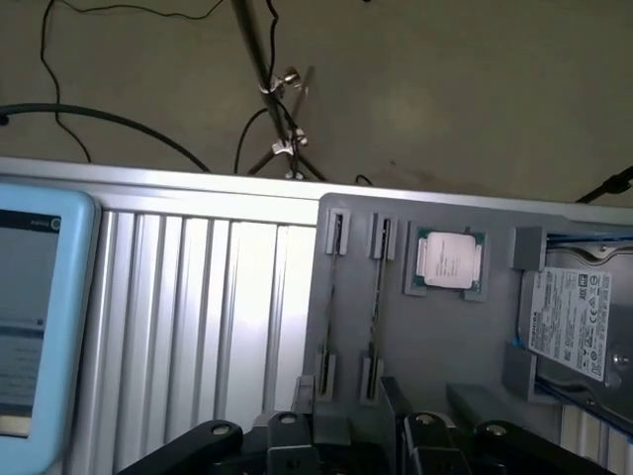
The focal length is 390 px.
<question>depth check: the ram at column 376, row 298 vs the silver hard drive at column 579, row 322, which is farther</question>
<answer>The ram.</answer>
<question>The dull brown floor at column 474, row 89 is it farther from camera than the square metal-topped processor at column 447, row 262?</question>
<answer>Yes</answer>
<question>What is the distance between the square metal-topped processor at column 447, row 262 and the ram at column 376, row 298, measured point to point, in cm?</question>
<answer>I'd say 6.1 cm.</answer>
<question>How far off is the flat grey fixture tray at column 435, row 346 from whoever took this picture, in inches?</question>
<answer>I'd estimate 12.3 in.</answer>
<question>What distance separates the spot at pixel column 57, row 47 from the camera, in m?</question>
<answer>Approximately 1.177 m.</answer>
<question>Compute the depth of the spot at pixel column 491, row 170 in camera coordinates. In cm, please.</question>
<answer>Close to 118.9 cm.</answer>
